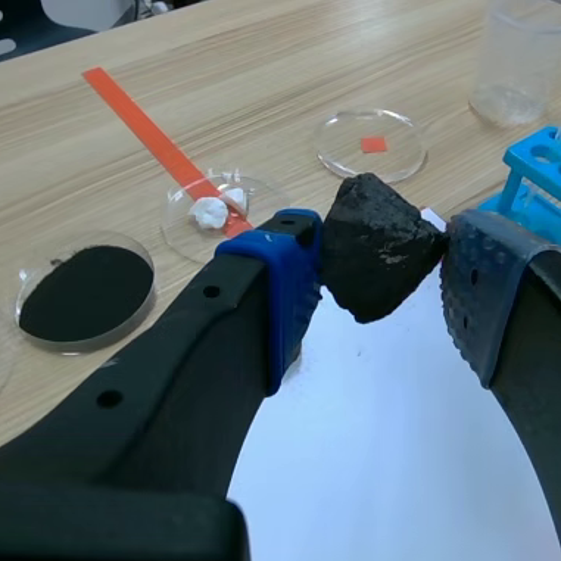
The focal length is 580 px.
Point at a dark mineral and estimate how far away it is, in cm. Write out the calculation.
Pixel: (380, 249)
Opposite edges: (331, 290), (407, 202)
Span in pixels = sqrt((407 - 331)^2 + (290 - 202)^2) = 116 px
Actual span ≈ 2.9 cm
Depth = focal length * actual span / span in pixels = 580 * 2.9 / 116 = 14.5 cm
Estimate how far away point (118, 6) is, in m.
1.899
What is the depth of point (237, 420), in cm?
11.2
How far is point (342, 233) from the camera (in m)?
0.139
